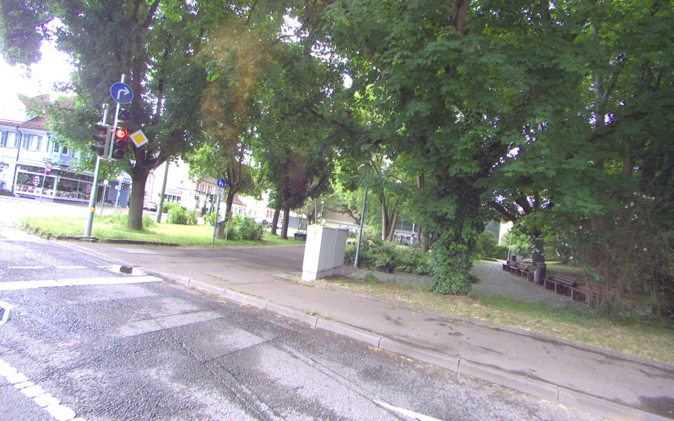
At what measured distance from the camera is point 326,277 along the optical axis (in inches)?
355

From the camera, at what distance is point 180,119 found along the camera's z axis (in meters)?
13.8

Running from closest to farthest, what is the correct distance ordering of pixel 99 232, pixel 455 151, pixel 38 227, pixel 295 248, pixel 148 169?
pixel 455 151 → pixel 38 227 → pixel 99 232 → pixel 148 169 → pixel 295 248

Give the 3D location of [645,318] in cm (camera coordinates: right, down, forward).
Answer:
(777, 240, 876)

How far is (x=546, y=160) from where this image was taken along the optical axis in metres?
5.91

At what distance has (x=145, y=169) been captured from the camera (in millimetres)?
15405

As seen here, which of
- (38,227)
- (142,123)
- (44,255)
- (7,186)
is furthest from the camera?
(7,186)

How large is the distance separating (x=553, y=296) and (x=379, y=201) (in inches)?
1193

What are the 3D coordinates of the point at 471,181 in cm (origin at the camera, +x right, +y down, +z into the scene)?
(320, -90, 836)

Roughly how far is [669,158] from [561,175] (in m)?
4.91

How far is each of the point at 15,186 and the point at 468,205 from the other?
1858 inches

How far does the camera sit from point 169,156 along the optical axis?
15114 mm

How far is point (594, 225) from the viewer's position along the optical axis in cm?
735

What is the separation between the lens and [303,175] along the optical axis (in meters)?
26.1

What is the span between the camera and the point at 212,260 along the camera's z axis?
1047cm

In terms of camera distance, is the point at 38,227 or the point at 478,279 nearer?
the point at 38,227

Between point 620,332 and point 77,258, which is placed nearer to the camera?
point 620,332

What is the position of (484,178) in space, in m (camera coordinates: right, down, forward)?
(3.46, -0.94, 8.23)

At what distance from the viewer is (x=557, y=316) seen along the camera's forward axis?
318 inches

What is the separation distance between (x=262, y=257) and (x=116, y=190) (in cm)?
4105

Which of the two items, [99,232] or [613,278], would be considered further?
[99,232]

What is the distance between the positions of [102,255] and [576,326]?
1065 centimetres

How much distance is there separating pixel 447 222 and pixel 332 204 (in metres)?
46.7
